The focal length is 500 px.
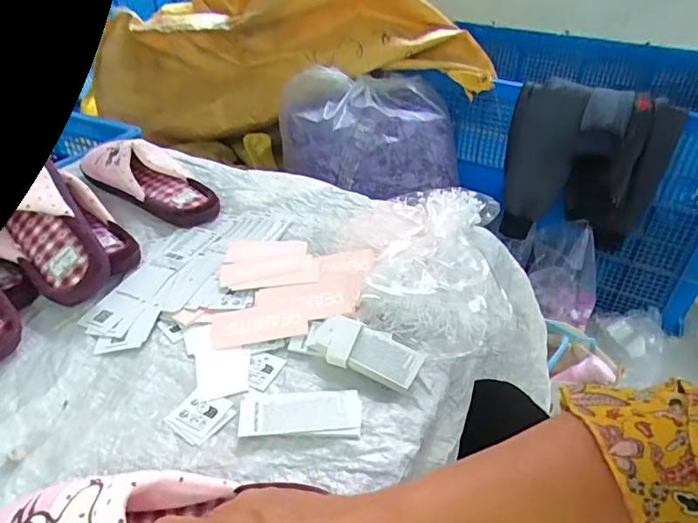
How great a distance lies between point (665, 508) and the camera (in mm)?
251

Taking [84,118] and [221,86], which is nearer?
[84,118]

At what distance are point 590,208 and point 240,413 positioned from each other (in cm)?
100.7

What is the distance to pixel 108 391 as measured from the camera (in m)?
0.442

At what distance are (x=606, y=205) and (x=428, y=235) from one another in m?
0.742

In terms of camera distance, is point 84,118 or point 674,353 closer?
point 84,118

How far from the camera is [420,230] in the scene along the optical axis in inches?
22.98

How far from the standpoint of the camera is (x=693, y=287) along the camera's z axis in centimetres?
119.6

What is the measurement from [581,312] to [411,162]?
1.806ft

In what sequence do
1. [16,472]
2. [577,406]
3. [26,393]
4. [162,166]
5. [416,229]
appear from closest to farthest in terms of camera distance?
1. [577,406]
2. [16,472]
3. [26,393]
4. [416,229]
5. [162,166]

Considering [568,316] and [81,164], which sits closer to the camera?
[81,164]

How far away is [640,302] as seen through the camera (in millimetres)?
1239

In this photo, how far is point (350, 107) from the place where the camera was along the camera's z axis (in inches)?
42.13

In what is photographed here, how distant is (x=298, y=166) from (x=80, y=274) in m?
0.701

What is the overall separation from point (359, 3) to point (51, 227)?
85.7 cm

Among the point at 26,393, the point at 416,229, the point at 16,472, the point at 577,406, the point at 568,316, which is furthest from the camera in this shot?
the point at 568,316

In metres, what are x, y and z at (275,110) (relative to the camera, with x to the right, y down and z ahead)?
(-0.181, -0.372, 1.220)

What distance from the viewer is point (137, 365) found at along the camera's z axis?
466 mm

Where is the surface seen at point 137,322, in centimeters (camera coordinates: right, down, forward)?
(-21.6, 6.3, 50.6)

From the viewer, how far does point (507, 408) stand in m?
0.570

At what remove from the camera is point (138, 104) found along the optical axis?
51.42 inches

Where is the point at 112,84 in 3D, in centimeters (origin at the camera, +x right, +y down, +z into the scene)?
(-62.9, -47.1, 131.9)

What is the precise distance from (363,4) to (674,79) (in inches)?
41.16
